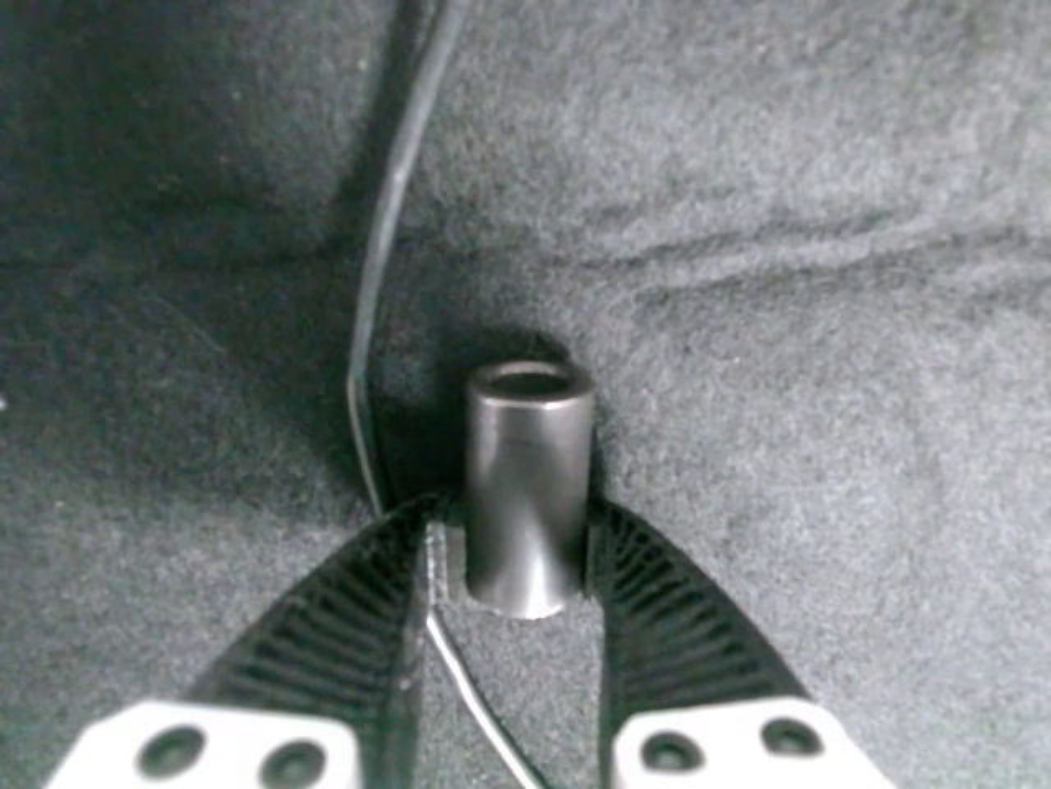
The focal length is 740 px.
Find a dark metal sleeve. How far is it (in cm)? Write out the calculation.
Location: (526, 477)
Edges: (465, 489), (588, 489)
Size in the image = 588 - 465 = 123 px
Actual size: about 2.1 cm
Distance = focal length * actual size / size in the image = 740 * 2.1 / 123 = 12.6 cm
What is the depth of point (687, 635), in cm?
9.4
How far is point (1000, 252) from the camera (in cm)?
14.0
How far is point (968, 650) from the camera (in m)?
0.166
